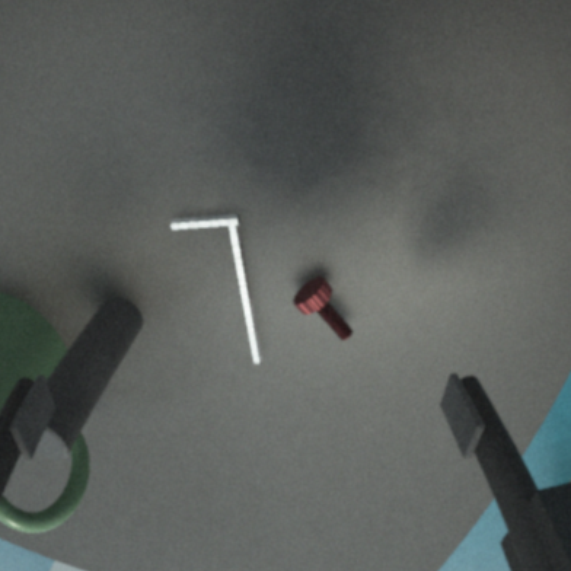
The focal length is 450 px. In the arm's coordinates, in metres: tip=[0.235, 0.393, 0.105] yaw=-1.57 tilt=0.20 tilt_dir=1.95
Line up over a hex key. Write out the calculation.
Hex key: at (239, 267)
Where the gripper would land: (280, 270)
Gap right in the image: about -0.014 m
Gap up in the image: about 0.002 m
Image right, in the arm's axes = (cos(yaw), sin(yaw)) = (cos(-1.57), sin(-1.57)) = (0.001, -1.000)
Image up, in the arm's axes = (-sin(yaw), cos(yaw)) = (1.000, 0.001)
Move = gap right * image right + gap up * image up = -0.014 * (0.001, -1.000) + 0.002 * (1.000, 0.001) = (0.002, 0.014) m
Target = tip + move = (0.235, 0.393) + (0.002, 0.014) = (0.237, 0.407) m
Distance to move = sqrt(0.002^2 + 0.014^2) = 0.014 m
Lined up already (within 0.02 m)? 0.014 < 0.02, so yes
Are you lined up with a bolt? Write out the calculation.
Bolt: at (316, 300)
Where the gripper would land: (280, 270)
Gap right in the image: about 0.015 m
Gap up in the image: about -0.003 m
Image right, in the arm's axes = (cos(yaw), sin(yaw)) = (cos(-1.57), sin(-1.57)) = (0.001, -1.000)
Image up, in the arm's axes = (-sin(yaw), cos(yaw)) = (1.000, 0.001)
Move = gap right * image right + gap up * image up = 0.015 * (0.001, -1.000) + (-0.003) * (1.000, 0.001) = (-0.003, -0.015) m
Target = tip + move = (0.235, 0.393) + (-0.003, -0.015) = (0.232, 0.378) m
Distance to move = sqrt((-0.003)^2 + (-0.015)^2) = 0.015 m
Lined up (within 0.02 m)? 0.015 < 0.02, so yes
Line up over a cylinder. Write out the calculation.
Cylinder: at (88, 373)
Where the gripper would land: (280, 270)
Gap right in the image: about -0.061 m
Gap up in the image: about -0.022 m
Image right, in the arm's axes = (cos(yaw), sin(yaw)) = (cos(-1.57), sin(-1.57)) = (0.001, -1.000)
Image up, in the arm's axes = (-sin(yaw), cos(yaw)) = (1.000, 0.001)
Move = gap right * image right + gap up * image up = -0.061 * (0.001, -1.000) + (-0.022) * (1.000, 0.001) = (-0.022, 0.061) m
Target = tip + move = (0.235, 0.393) + (-0.022, 0.061) = (0.213, 0.454) m
Distance to move = sqrt((-0.022)^2 + 0.061^2) = 0.065 m
Lined up already (within 0.02 m)? 0.065 >= 0.02, so no
